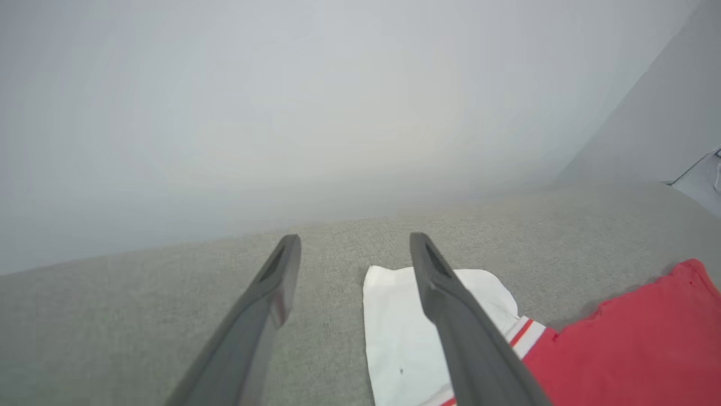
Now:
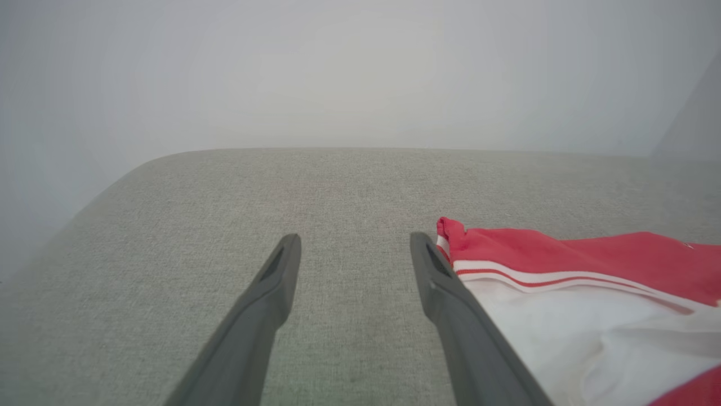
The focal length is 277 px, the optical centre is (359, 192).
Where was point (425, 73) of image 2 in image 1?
[376, 121]
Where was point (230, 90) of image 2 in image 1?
[77, 139]
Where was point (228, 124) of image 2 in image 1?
[85, 183]
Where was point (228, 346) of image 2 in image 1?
on the gripper
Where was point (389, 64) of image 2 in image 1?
[329, 109]
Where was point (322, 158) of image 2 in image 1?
[233, 299]
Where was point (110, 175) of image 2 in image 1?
out of view
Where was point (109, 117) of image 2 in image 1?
out of view
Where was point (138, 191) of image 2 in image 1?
out of view
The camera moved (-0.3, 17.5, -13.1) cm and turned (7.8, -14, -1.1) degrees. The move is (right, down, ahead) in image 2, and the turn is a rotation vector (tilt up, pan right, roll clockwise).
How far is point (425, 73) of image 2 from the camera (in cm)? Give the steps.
Same point in image 1: (376, 121)
Lens distortion: small
Corrected for the turn = (376, 121) rotated by (-7.8, 14, 1.1) degrees = (446, 159)
Parallax in y = 159 - 73 = 86 px
Pixels from centre = 159 - 192 = -33 px
Depth = (focal length · move down - pixels from centre · move ahead) / parallax = (277 · 17.5 - (-33) · (-13.1)) / 86 = (4847.5 - 432.3) / 86 = 4415.2 / 86 = 51.3 cm
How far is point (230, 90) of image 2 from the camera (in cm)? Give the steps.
Same point in image 1: (77, 139)
Lens distortion: too large to triangulate
Depth ≈ 52.7 cm
